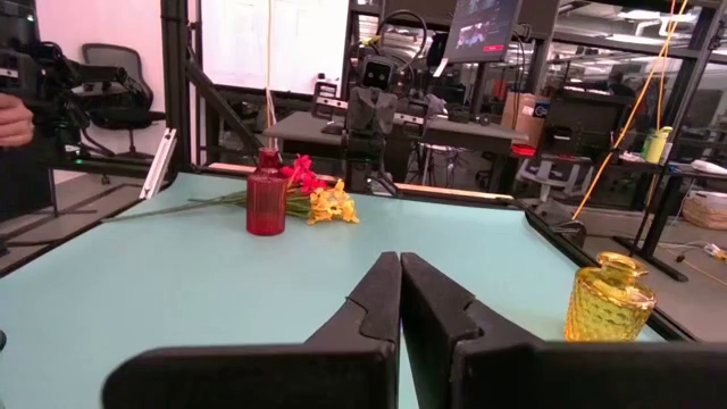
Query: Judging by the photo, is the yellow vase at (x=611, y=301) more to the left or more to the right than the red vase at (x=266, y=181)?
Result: right
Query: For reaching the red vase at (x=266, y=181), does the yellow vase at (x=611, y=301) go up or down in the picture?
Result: up
